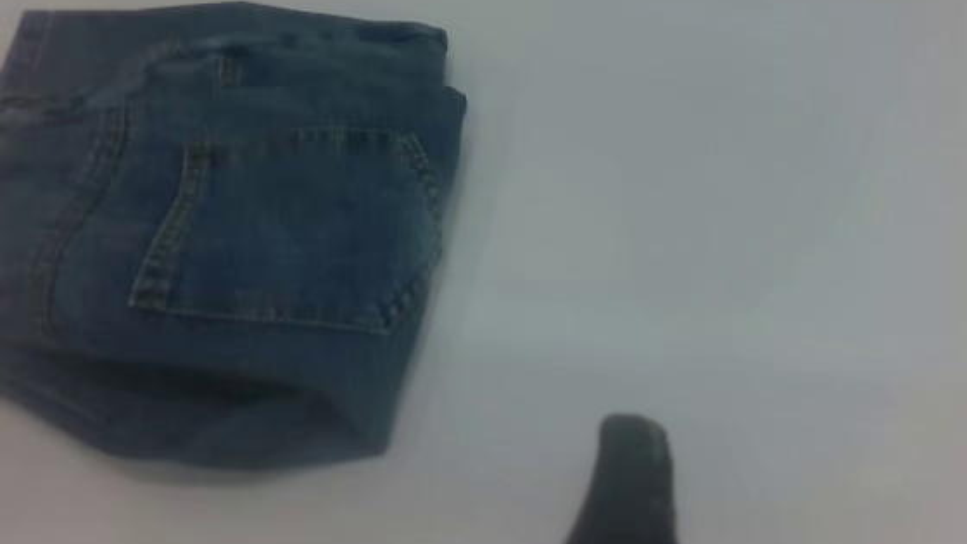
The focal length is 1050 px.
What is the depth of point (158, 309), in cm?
45.7
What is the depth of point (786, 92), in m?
0.631
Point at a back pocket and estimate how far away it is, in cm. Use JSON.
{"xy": [308, 227], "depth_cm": 50.4}
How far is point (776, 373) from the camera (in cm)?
50.6
